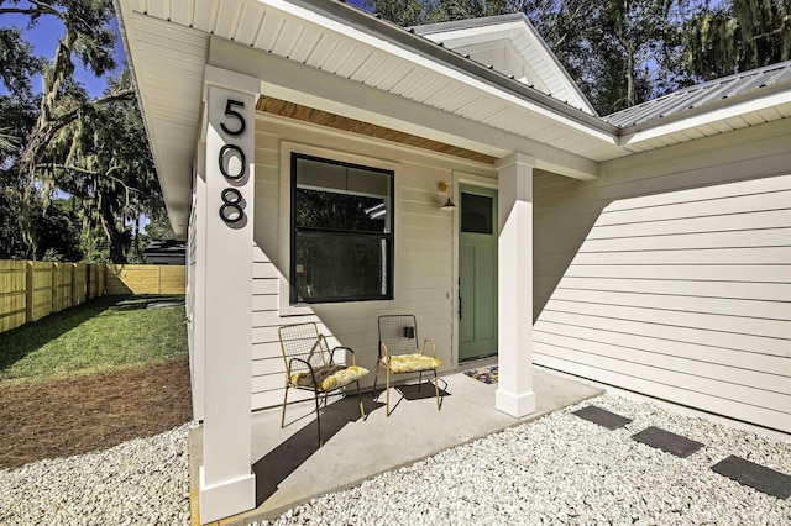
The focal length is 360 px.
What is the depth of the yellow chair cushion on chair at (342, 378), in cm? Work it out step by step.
Opposite edges: (321, 388), (365, 368)
True span ~ 37.3 cm
Apparent span = sqrt((365 - 321)**2 + (388 - 368)**2) = 48 px
Depth = focal length * true span / apparent span = 360 * 37.3 / 48 = 279.7 cm
